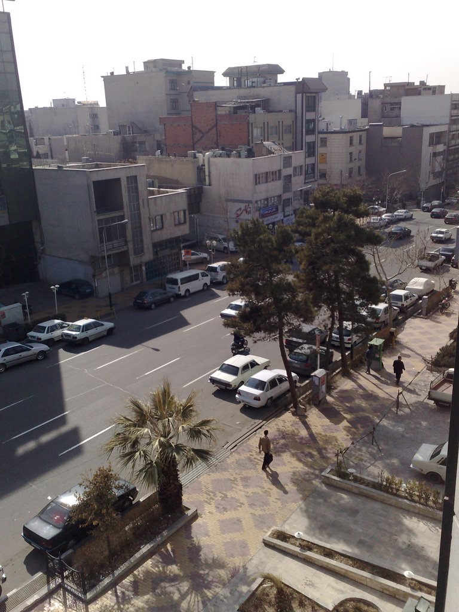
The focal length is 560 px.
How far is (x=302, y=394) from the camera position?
82.1ft

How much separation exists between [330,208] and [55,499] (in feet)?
56.4

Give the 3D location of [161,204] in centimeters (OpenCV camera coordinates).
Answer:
(-560, -829, 4572)

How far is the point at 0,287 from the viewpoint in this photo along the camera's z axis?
4397 cm

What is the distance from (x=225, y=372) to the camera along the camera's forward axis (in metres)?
25.8

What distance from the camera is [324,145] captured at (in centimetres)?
7906

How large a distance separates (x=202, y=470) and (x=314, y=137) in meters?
62.1

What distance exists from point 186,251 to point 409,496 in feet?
125

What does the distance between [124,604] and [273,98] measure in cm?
6880

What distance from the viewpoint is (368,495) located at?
16781 millimetres

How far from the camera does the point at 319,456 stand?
64.2 feet

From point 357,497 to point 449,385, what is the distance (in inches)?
346

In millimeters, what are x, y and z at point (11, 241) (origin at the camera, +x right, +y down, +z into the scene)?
(-17189, -5103, 43938)

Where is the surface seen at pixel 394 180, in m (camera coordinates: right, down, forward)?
(23.04, -17.52, 78.12)

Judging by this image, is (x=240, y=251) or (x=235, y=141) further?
(x=235, y=141)

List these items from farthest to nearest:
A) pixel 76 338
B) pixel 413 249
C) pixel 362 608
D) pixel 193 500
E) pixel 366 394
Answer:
pixel 413 249 → pixel 76 338 → pixel 366 394 → pixel 193 500 → pixel 362 608

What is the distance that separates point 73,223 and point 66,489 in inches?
1066

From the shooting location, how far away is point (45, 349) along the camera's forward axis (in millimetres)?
30469

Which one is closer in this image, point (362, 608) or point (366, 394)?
point (362, 608)

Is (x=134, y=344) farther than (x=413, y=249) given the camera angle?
No

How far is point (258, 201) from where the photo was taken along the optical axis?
2210 inches

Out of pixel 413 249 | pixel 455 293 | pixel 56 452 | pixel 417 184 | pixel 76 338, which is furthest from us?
pixel 417 184

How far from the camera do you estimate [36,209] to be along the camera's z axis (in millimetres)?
44188
